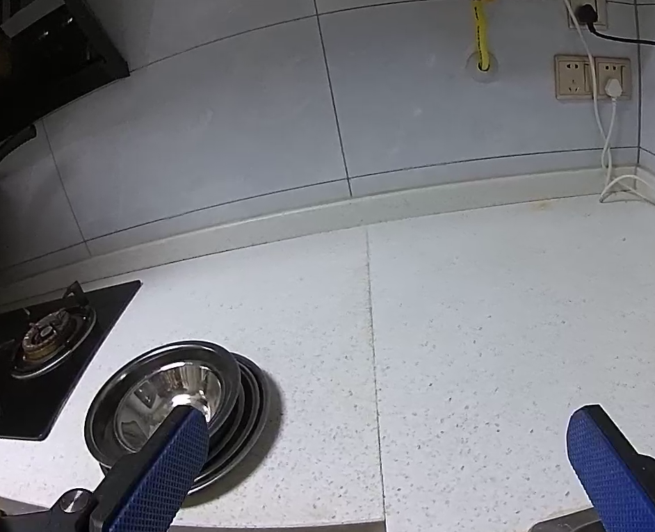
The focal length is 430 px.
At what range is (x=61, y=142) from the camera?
727 mm

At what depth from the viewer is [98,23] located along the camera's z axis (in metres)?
0.558

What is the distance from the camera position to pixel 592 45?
22.93 inches

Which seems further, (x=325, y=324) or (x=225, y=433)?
(x=325, y=324)

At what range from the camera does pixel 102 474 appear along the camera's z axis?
0.373m

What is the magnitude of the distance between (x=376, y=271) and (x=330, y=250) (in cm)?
12.1

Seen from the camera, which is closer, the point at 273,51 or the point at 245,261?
the point at 273,51

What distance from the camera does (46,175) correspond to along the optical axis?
0.761m

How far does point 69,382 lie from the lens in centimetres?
53.0

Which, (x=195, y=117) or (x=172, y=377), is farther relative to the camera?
(x=195, y=117)

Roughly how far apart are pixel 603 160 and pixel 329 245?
0.556 meters

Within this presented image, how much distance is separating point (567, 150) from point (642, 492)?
2.571 feet

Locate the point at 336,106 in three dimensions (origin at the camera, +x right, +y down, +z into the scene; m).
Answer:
(0.011, -0.270, 0.688)

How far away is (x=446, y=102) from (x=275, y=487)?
2.074 ft

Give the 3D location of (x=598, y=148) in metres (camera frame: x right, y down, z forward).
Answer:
(0.512, -0.236, 0.676)

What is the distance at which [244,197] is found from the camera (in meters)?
0.773

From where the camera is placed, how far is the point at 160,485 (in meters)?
0.086

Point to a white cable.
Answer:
[607, 145]
